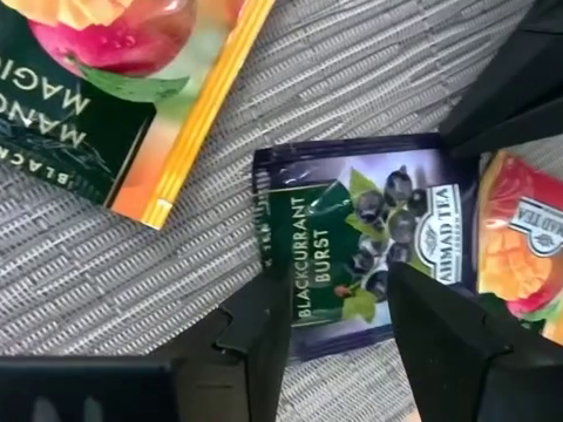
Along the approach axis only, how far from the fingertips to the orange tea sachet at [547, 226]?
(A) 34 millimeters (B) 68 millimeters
A
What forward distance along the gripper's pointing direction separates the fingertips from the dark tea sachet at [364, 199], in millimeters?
10 millimeters
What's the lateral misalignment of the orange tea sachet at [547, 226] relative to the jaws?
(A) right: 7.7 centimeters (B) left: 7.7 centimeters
A
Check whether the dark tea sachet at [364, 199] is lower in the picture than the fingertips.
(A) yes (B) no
B
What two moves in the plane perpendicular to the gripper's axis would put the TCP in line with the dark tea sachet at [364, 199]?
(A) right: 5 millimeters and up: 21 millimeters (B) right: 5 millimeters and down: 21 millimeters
A
